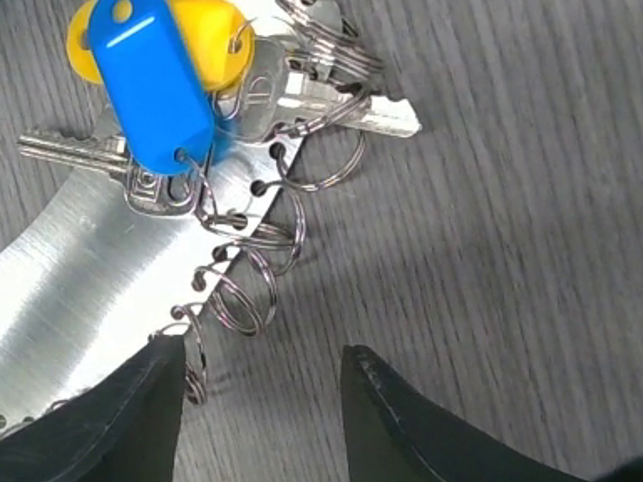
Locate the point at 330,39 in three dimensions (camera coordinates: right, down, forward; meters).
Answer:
(0.002, -0.047, 0.157)

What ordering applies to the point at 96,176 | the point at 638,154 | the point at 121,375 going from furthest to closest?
the point at 96,176 → the point at 638,154 → the point at 121,375

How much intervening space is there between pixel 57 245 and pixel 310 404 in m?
0.08

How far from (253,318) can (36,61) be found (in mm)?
90

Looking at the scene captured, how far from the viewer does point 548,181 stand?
151mm

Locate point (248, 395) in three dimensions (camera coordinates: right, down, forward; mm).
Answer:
(-19, 40, 167)

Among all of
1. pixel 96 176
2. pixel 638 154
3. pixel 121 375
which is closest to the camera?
pixel 121 375

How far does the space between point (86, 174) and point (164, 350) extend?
0.204 feet

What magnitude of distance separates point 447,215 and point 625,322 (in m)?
0.05

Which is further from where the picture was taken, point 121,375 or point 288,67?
point 288,67

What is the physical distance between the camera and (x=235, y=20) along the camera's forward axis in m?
0.15

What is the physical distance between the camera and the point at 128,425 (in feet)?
0.30

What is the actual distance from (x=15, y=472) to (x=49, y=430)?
0.057ft

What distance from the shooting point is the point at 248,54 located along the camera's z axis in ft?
0.51

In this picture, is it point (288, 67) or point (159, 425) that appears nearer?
point (159, 425)

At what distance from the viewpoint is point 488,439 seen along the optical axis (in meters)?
0.09

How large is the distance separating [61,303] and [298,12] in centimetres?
9.8

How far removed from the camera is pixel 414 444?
0.09 metres

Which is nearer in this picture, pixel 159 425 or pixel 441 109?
pixel 159 425

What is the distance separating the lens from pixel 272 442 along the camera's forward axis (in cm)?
16.7

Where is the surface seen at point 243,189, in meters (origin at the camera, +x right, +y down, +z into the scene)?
(-0.019, -0.012, 0.160)

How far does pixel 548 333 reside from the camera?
15.4cm

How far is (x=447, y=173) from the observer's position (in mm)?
155
